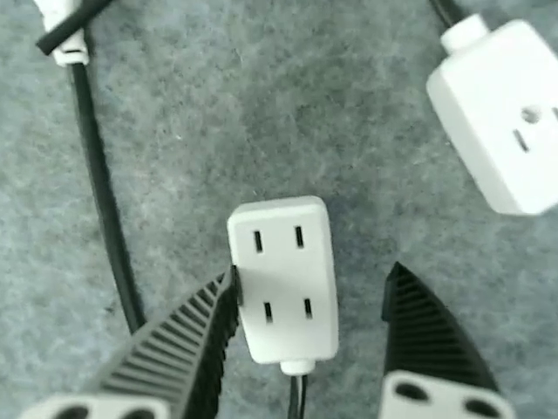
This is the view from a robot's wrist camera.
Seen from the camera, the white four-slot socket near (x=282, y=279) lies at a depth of 0.113 m.
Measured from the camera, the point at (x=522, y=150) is 0.107 m away.
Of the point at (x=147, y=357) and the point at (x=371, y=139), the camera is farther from the point at (x=371, y=139).
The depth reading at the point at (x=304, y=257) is 0.112 m.
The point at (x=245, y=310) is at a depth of 0.116 m.
